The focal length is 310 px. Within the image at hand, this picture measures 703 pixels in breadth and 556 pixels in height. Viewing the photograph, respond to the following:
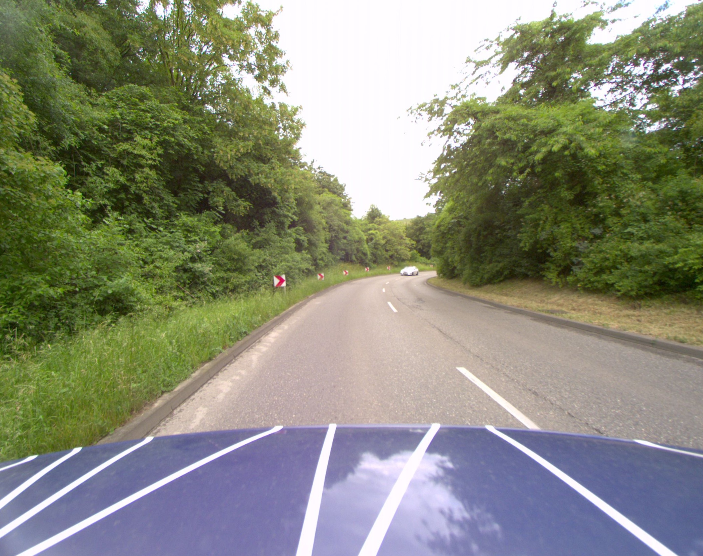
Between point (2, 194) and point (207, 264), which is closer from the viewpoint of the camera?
point (2, 194)

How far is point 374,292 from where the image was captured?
65.7 feet

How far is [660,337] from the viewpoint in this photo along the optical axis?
6.19 m

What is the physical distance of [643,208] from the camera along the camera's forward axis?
357 inches

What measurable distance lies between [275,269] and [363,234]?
1354 inches

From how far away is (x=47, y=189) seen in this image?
11.0ft

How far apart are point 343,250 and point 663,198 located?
35623mm

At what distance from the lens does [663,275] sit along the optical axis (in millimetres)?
7586

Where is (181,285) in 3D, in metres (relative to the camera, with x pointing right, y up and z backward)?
(-5.02, -0.23, -8.65)

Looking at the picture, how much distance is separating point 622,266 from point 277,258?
40.5 ft

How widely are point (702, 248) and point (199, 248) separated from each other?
12.3m

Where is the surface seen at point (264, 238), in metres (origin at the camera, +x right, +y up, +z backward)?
(-4.33, 1.92, -14.62)

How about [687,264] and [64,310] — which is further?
[687,264]

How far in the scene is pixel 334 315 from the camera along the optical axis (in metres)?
10.7

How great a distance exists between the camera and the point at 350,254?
4318 cm

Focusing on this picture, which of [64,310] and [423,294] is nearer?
[64,310]

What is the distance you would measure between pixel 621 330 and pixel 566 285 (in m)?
5.37

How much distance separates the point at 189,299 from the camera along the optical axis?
9.57 meters

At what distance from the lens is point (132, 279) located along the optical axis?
719cm

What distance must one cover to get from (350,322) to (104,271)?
20.5 ft

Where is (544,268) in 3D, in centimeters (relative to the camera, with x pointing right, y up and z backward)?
(776, 38, -1299)

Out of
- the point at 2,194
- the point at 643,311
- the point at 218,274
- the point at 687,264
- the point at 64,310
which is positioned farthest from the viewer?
the point at 218,274

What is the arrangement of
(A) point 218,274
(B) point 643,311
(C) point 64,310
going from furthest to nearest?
(A) point 218,274 → (B) point 643,311 → (C) point 64,310
